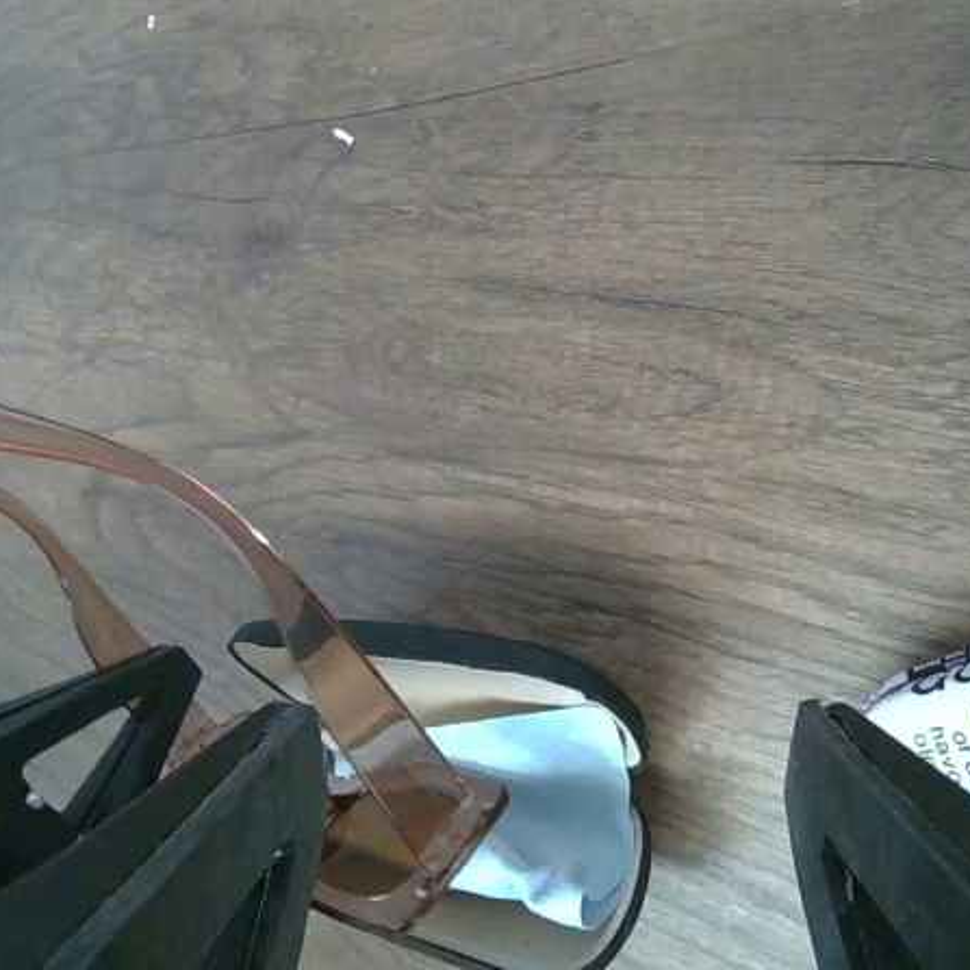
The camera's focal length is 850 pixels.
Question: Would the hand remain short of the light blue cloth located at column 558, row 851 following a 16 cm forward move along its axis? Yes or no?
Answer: No

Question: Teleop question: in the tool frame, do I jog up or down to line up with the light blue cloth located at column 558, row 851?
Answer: Down

